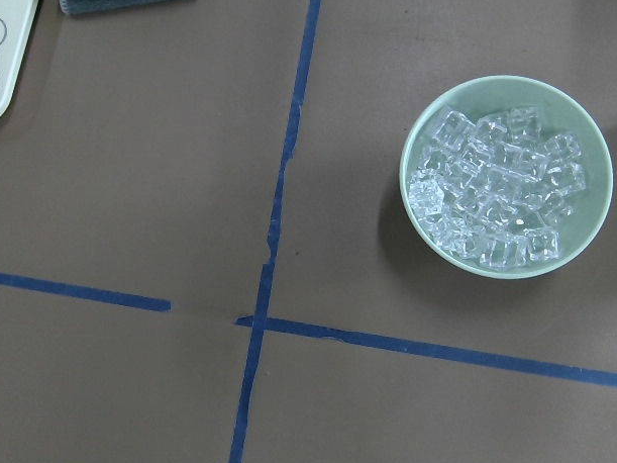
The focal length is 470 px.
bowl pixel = column 410, row 160
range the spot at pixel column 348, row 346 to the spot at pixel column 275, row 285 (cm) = 7.4
